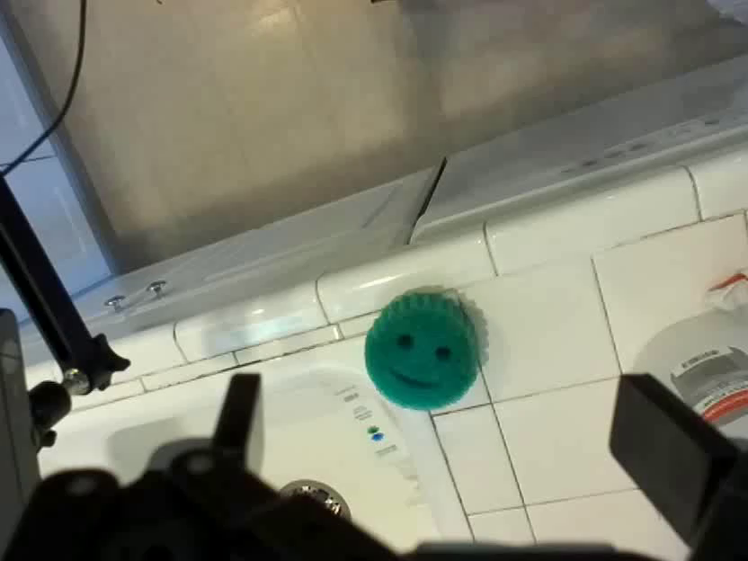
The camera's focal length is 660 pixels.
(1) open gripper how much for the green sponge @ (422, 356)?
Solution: To fit around the green sponge @ (422, 356), the fingers should spread 9.4 cm.
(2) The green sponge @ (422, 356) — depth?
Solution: From the viewpoint of this photo, the green sponge @ (422, 356) is 55.8 cm away.
